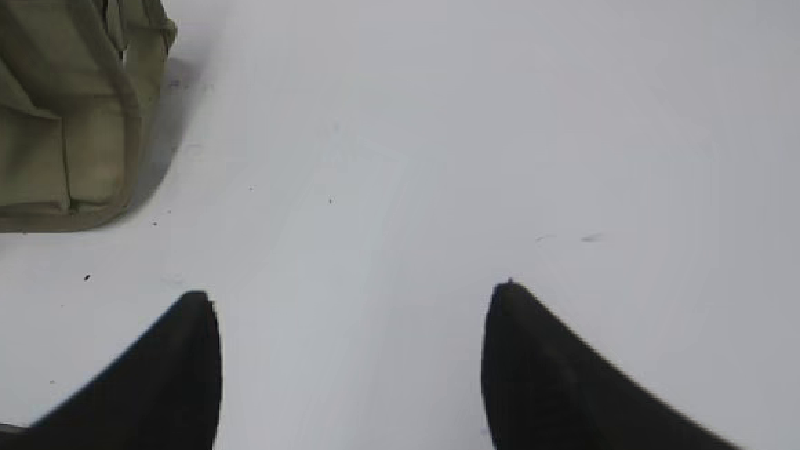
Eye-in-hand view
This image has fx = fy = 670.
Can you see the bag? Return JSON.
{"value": true}
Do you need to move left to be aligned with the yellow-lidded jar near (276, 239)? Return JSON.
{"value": null}
